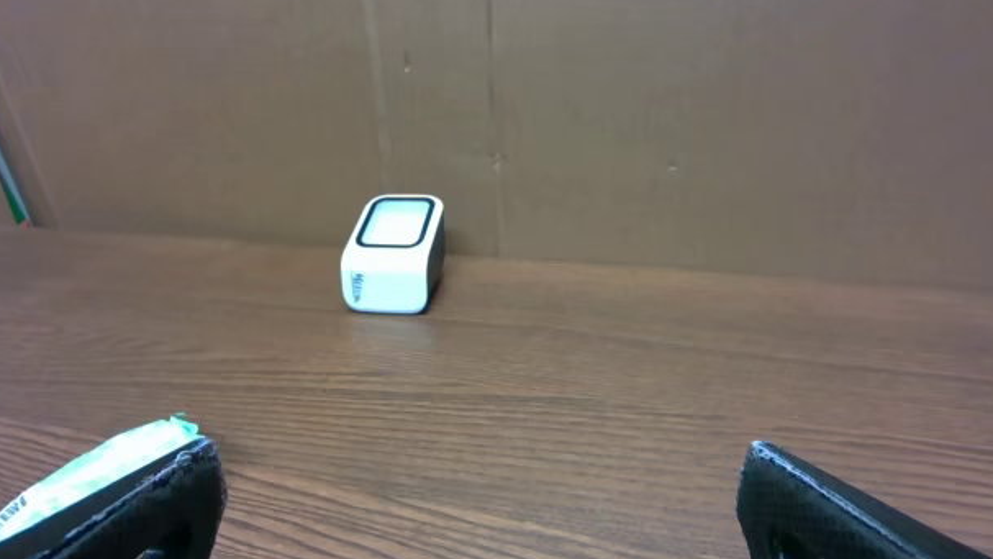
> Where does the packet seen at (92, 472) sit laterally compared with the fingertips?
left: 0.219 m
> Would a 0.2 m advance of the TCP along its approach vector fall short of the scanner seen at (395, 254)? (yes/no)
yes
> Should you shift left or right to be lined up with the scanner seen at (395, 254)?
left
